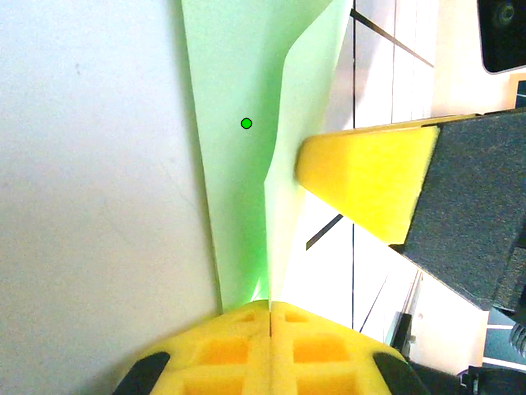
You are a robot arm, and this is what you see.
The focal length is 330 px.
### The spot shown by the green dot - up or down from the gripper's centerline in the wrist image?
up

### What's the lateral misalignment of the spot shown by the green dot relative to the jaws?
0.006 m to the left

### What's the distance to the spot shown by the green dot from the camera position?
0.093 m

